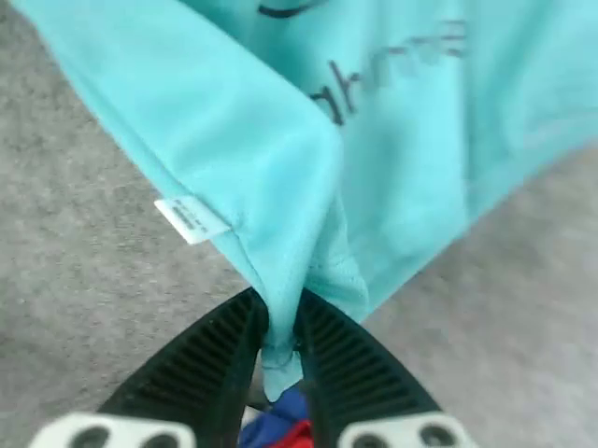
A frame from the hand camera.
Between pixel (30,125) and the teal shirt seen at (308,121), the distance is 145 millimetres.
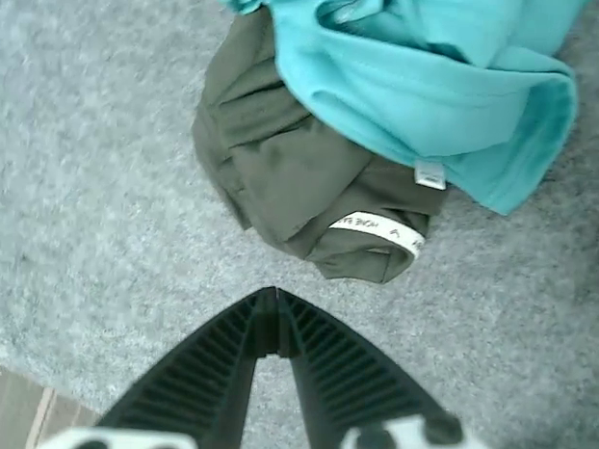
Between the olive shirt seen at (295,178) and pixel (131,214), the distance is 111 millimetres.
